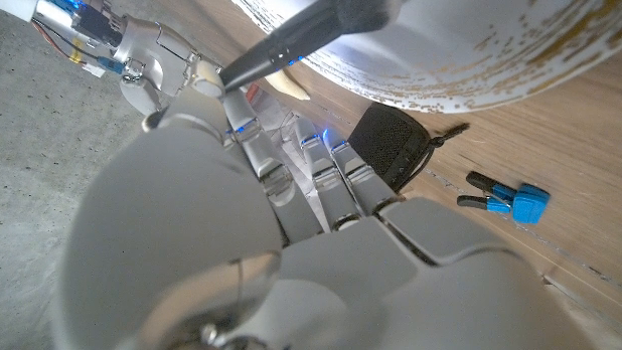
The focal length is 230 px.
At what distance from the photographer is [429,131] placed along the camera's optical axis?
0.22m

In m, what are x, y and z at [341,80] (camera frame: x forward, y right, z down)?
(0.207, 0.028, -0.079)

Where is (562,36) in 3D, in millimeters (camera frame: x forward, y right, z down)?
(70, 76, -38)

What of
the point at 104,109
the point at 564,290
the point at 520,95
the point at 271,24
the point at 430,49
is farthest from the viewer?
the point at 104,109

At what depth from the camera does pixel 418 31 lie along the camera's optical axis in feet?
0.37

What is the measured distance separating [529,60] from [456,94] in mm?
42

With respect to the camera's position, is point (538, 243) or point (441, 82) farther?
point (538, 243)

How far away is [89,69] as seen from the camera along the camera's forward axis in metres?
0.30

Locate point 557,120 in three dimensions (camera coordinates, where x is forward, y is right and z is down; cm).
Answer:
(11.6, 12.3, -2.5)

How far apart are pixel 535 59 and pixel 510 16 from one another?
0.64 inches

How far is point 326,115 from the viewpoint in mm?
471

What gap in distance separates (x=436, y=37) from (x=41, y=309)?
4.907 feet

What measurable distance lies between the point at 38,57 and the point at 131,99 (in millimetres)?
494

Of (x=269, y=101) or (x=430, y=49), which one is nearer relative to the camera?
(x=430, y=49)

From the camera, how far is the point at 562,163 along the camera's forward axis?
0.14m

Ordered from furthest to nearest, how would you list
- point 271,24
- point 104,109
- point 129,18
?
point 104,109
point 129,18
point 271,24

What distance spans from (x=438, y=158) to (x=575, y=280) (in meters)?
0.32

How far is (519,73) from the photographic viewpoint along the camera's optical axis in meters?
0.09

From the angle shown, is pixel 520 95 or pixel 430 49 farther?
pixel 430 49

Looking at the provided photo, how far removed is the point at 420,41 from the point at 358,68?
0.231 ft

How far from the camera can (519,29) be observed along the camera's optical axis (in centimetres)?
8.0

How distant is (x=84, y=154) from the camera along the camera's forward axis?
0.73 m

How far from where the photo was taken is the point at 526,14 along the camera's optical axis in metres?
0.08
